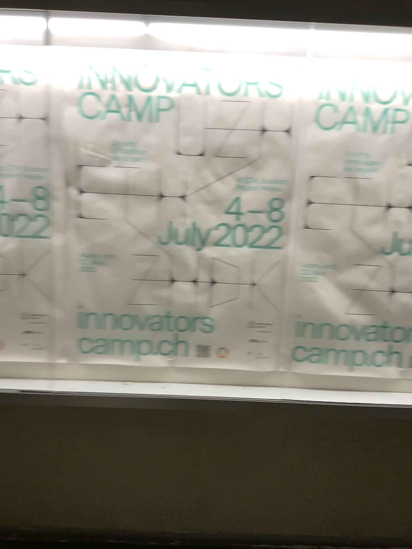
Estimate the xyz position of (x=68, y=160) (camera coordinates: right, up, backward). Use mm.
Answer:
(-528, 417, -1773)

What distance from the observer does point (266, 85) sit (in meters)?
1.73

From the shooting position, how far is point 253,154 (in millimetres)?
1771

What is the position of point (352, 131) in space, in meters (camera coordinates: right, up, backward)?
(0.56, 0.53, -1.75)

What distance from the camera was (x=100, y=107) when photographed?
1.74 metres

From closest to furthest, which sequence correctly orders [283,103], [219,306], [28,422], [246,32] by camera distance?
[246,32]
[283,103]
[219,306]
[28,422]

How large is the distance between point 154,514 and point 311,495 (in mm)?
706

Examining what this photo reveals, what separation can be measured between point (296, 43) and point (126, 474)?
6.14 ft

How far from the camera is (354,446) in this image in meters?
2.00

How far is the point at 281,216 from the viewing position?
71.1 inches

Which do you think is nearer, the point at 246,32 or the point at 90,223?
the point at 246,32

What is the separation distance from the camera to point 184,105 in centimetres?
174

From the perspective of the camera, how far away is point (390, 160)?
1769mm

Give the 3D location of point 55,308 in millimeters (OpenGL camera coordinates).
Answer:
(-610, -165, -1871)

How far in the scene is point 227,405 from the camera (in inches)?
72.2

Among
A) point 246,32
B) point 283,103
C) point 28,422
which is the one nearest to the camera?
point 246,32

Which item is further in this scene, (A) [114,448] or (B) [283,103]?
(A) [114,448]

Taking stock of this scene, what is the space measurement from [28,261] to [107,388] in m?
0.60

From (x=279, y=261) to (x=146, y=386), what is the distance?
2.45 feet

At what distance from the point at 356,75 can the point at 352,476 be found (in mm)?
1671

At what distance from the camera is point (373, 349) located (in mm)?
1895

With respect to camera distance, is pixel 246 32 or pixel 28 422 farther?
pixel 28 422

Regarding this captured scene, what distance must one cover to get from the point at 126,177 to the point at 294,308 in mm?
846
